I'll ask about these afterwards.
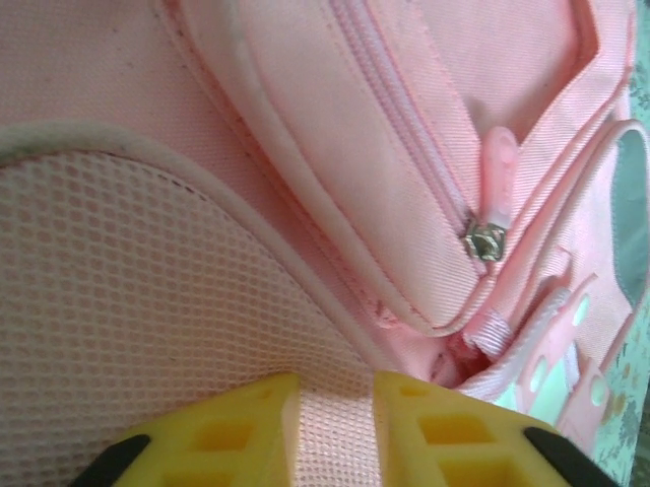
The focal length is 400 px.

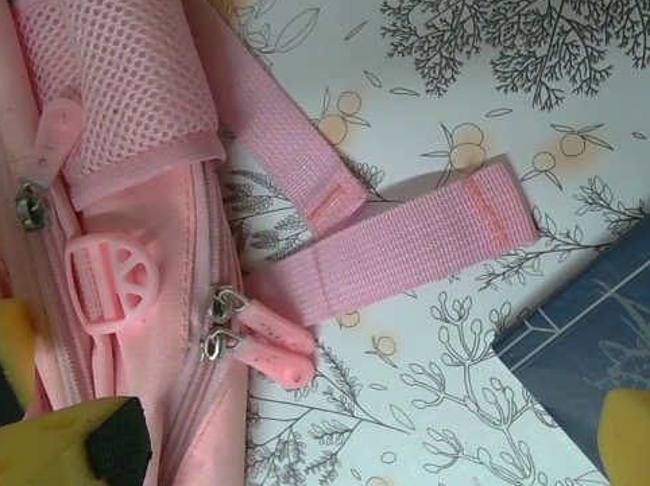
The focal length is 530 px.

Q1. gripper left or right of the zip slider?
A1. right

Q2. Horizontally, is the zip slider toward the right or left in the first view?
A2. right

